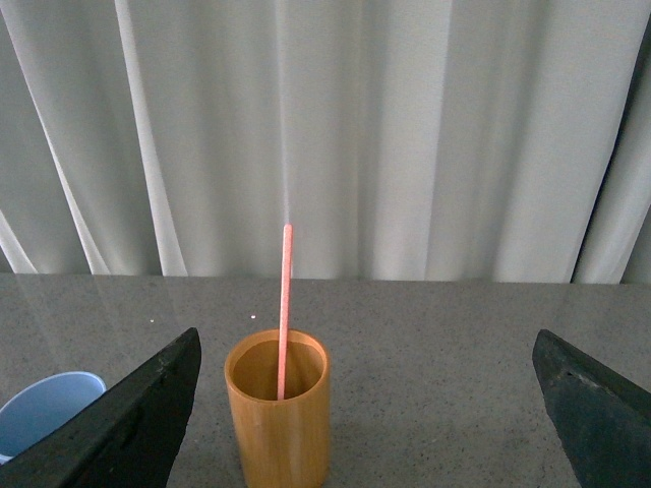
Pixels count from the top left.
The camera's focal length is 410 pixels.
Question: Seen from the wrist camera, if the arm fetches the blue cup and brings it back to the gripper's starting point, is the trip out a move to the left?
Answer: yes

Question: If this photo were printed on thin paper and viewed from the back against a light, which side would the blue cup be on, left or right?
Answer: right

